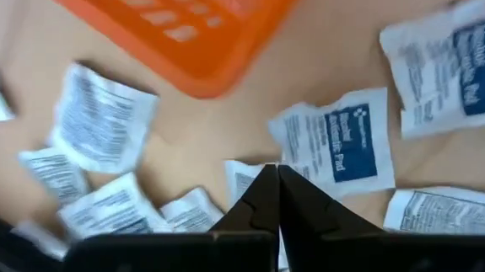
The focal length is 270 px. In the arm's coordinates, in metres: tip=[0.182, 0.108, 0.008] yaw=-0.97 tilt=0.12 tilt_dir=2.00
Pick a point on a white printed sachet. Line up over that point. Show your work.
White printed sachet: at (449, 49)
Spot straight below the gripper: (276, 160)
Gap right in the image ~ 0.061 m
Gap up in the image ~ 0.048 m
Image right, in the arm's axes = (cos(yaw), sin(yaw)) = (cos(-0.97), sin(-0.97)) = (0.565, -0.825)
Image up, in the arm's axes = (-sin(yaw), cos(yaw)) = (0.825, 0.565)
Move = gap right * image right + gap up * image up = 0.061 * (0.565, -0.825) + 0.048 * (0.825, 0.565) = (0.074, -0.023) m
New position = tip + move = (0.182, 0.108) + (0.074, -0.023) = (0.256, 0.085) m
Length of the move = sqrt(0.074**2 + (-0.023)**2) = 0.077 m
Lined up before the move (within 0.02 m)? 0.077 >= 0.02, so no
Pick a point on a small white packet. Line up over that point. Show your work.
Small white packet: at (106, 110)
Spot straight below the gripper: (276, 160)
Gap right in the image ~ -0.076 m
Gap up in the image ~ 0.022 m
Image right, in the arm's axes = (cos(yaw), sin(yaw)) = (cos(-0.97), sin(-0.97)) = (0.565, -0.825)
Image up, in the arm's axes = (-sin(yaw), cos(yaw)) = (0.825, 0.565)
Move = gap right * image right + gap up * image up = -0.076 * (0.565, -0.825) + 0.022 * (0.825, 0.565) = (-0.025, 0.075) m
New position = tip + move = (0.182, 0.108) + (-0.025, 0.075) = (0.157, 0.183) m
Length of the move = sqrt((-0.025)**2 + 0.075**2) = 0.079 m
Lined up before the move (within 0.02 m)? 0.079 >= 0.02, so no
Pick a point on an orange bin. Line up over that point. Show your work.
Orange bin: at (202, 22)
Spot straight below the gripper: (276, 160)
Gap right in the image ~ -0.023 m
Gap up in the image ~ 0.057 m
Image right, in the arm's axes = (cos(yaw), sin(yaw)) = (cos(-0.97), sin(-0.97)) = (0.565, -0.825)
Image up, in the arm's axes = (-sin(yaw), cos(yaw)) = (0.825, 0.565)
Move = gap right * image right + gap up * image up = -0.023 * (0.565, -0.825) + 0.057 * (0.825, 0.565) = (0.034, 0.051) m
New position = tip + move = (0.182, 0.108) + (0.034, 0.051) = (0.216, 0.159) m
Length of the move = sqrt(0.034**2 + 0.051**2) = 0.061 m
Lined up before the move (within 0.02 m)? 0.061 >= 0.02, so no
